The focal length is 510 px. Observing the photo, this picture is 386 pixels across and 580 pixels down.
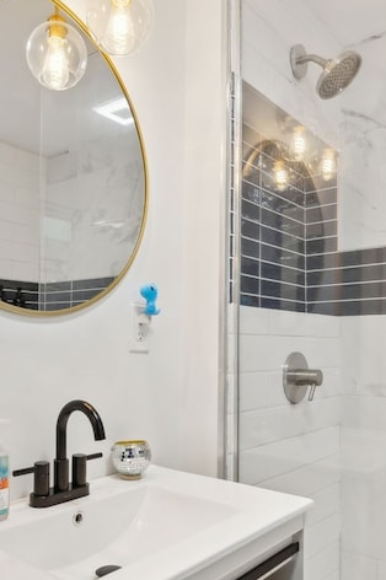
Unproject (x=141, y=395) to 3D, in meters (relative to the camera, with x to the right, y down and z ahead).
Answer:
(-0.15, 0.31, 1.43)

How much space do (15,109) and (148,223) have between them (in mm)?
493

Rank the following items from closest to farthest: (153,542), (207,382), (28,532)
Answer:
1. (28,532)
2. (153,542)
3. (207,382)

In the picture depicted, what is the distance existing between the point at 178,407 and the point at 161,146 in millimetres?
798

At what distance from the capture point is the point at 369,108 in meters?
1.78

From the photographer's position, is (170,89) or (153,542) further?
(170,89)

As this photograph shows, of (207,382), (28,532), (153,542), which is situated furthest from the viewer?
(207,382)

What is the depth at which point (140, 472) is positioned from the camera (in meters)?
1.26

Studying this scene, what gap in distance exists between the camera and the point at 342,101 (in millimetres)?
1806

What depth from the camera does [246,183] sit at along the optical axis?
169 centimetres

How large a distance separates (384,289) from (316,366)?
1.06 feet

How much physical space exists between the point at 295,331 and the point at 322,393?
0.81 ft

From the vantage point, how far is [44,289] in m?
1.17

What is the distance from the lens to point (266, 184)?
5.65ft

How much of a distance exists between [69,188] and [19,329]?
0.38 meters

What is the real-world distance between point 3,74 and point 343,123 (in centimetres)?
111

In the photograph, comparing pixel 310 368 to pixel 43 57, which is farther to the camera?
pixel 310 368

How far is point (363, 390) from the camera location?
5.75 feet

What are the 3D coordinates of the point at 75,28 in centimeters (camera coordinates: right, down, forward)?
(-29, -62, 131)

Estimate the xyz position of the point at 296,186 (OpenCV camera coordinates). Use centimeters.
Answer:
(33, -32, 178)

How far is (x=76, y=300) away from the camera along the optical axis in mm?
1252

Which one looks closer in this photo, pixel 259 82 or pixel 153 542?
pixel 153 542

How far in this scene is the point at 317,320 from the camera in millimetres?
1765
